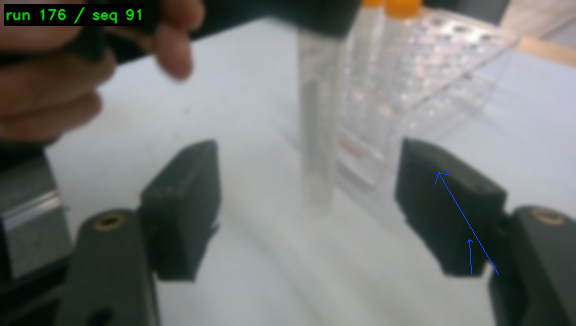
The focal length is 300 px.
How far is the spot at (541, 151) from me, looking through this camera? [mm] about 244 millimeters
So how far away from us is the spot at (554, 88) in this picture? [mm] about 301 millimeters
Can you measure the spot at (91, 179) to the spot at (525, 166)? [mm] about 358 millimeters
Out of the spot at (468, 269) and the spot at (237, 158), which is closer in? the spot at (468, 269)
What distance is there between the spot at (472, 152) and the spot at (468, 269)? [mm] about 203 millimeters
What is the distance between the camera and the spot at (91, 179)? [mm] about 249 millimeters
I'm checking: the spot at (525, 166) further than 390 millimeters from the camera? no
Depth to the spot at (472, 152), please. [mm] about 246 millimeters
